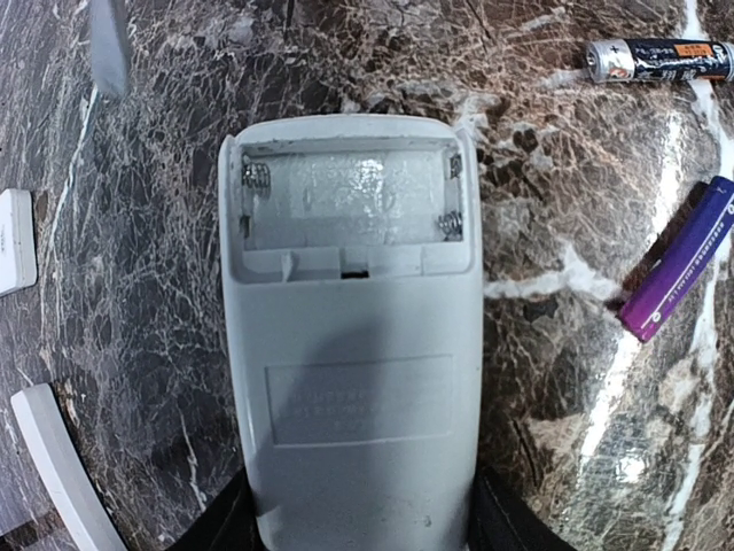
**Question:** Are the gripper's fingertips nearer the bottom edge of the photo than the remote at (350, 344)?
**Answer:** yes

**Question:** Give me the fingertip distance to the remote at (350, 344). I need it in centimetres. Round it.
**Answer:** roughly 4 cm

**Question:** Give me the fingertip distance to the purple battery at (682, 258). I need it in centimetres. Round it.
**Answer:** roughly 9 cm

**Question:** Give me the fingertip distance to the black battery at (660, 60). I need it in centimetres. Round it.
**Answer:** roughly 13 cm

